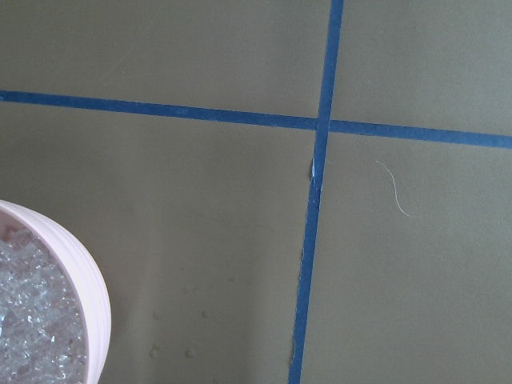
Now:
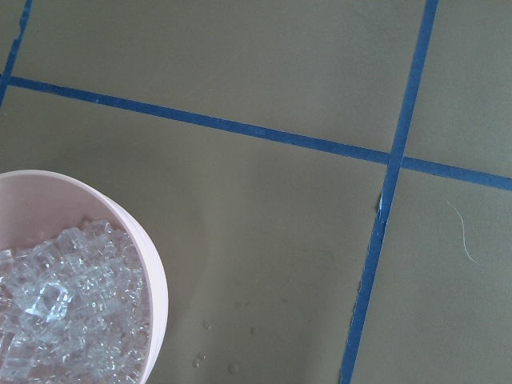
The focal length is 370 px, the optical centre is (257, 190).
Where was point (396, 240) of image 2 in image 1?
[332, 205]
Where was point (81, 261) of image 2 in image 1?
[11, 275]
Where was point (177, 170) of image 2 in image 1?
[101, 162]
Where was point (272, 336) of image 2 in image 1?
[224, 316]
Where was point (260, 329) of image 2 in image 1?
[211, 311]
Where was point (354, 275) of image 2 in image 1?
[295, 245]
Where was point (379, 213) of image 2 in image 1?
[313, 180]
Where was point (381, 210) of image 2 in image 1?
[314, 176]
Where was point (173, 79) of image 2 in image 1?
[81, 65]
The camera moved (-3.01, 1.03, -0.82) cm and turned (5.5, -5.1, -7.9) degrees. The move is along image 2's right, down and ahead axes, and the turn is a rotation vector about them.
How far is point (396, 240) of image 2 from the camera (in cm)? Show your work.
Same point in image 1: (332, 205)
Lens distortion: small
Corrected for the turn = (332, 205) rotated by (-5.5, 5.1, 7.9) degrees = (362, 254)
Shift in x = 362 − 396 = -34 px
Pixels from centre = 362 − 257 = 105 px
Depth = (focal length × move right − pixels from centre × move ahead) / shift = (370 × (-3.01) − 105 × (-0.82)) / (-34) = (-1113.7 − (-86.1)) / (-34) = -1027.6 / (-34) = 30.2 cm
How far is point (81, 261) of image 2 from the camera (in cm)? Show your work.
Same point in image 1: (11, 275)
Lens distortion: small
Corrected for the turn = (11, 275) rotated by (-5.5, 5.1, 7.9) degrees = (40, 276)
Shift in x = 40 − 81 = -41 px
Pixels from centre = 40 − 257 = -217 px
Depth = (focal length × move right − pixels from centre × move ahead) / shift = (370 × (-3.01) − (-217) × (-0.82)) / (-41) = (-1113.7 − 177.94) / (-41) = -1291.64 / (-41) = 31.5 cm
